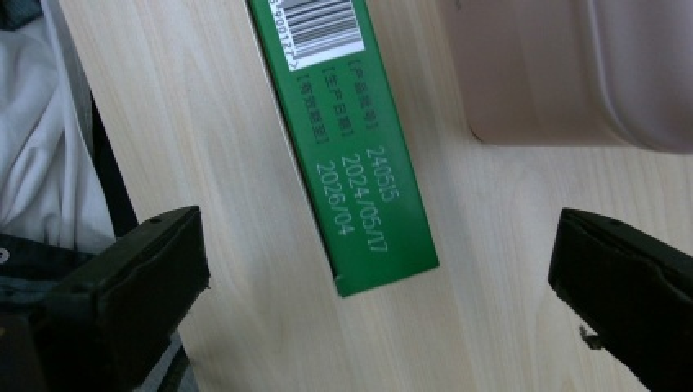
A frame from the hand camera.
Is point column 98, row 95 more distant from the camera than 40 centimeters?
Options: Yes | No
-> No
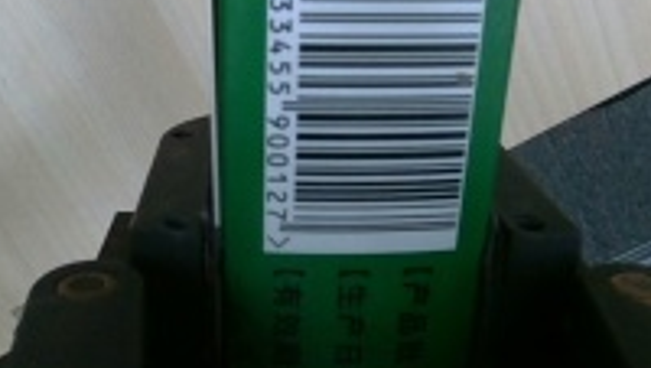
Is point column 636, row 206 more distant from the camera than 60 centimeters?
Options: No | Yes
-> Yes
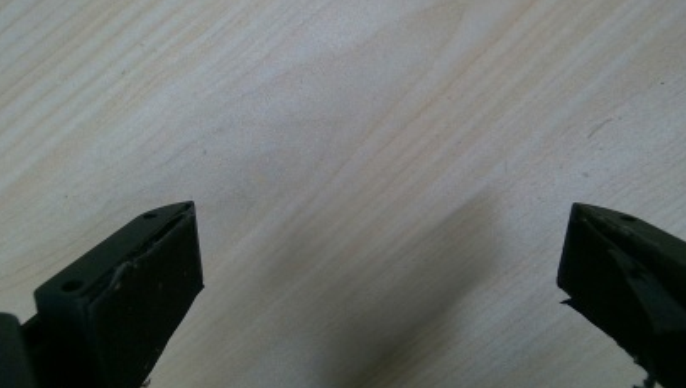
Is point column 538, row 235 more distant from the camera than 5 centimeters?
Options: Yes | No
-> Yes
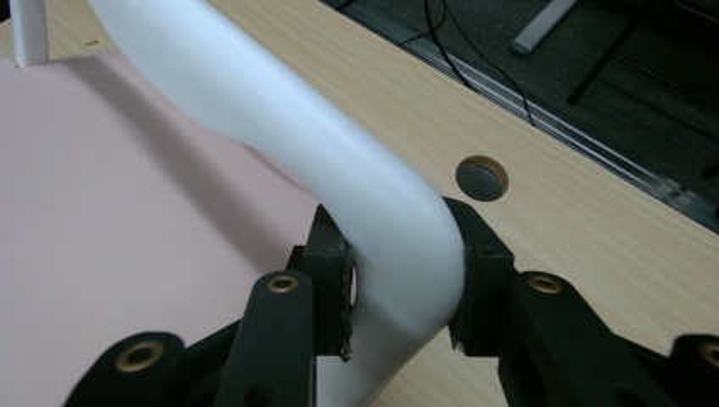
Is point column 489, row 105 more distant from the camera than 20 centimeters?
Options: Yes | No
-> Yes
